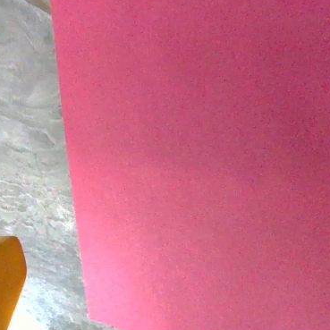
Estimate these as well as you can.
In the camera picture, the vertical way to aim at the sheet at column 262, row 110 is up.
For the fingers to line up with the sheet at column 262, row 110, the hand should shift 19 mm right.
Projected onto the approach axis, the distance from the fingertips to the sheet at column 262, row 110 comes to 21 mm.
